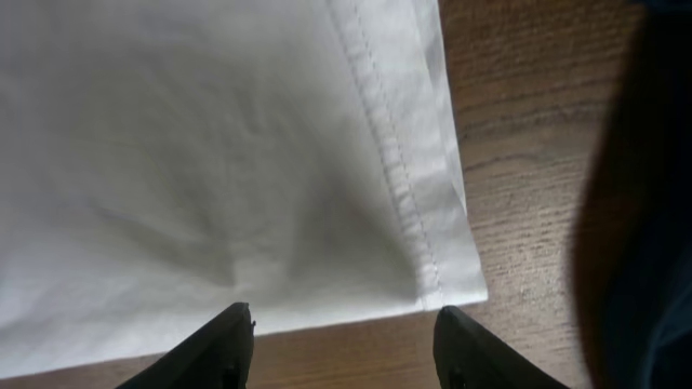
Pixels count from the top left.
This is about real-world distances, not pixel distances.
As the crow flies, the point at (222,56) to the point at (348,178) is 2 inches.
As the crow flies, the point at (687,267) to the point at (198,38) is 6 inches.
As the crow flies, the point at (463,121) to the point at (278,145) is 2 inches.
